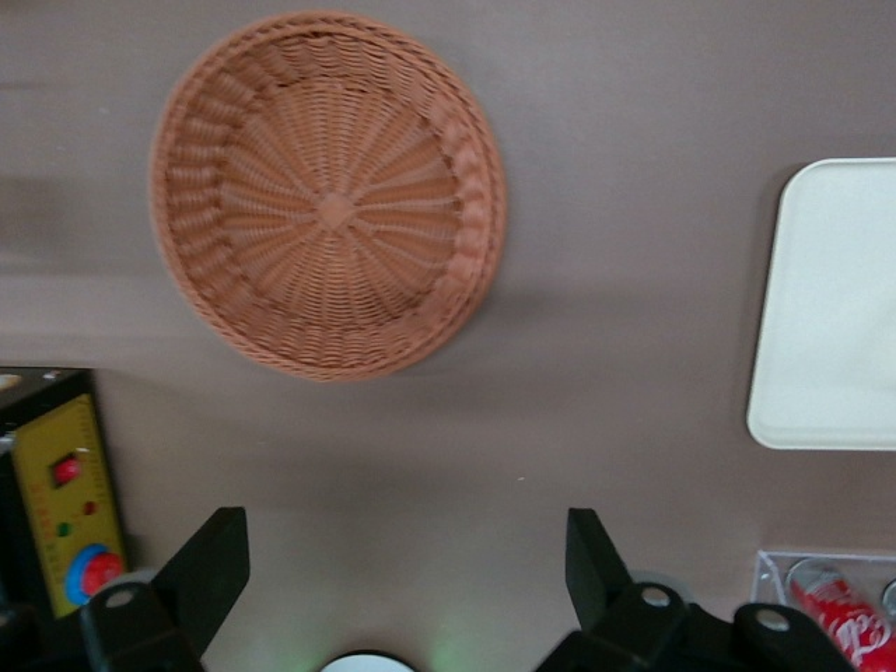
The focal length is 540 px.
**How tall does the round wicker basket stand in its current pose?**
2.1 in

